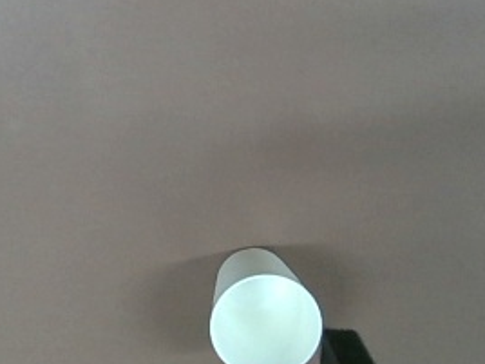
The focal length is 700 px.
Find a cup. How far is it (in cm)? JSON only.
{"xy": [263, 321], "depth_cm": 48.1}
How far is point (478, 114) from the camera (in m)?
0.541
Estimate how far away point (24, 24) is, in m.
0.542
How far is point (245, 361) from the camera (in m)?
0.482
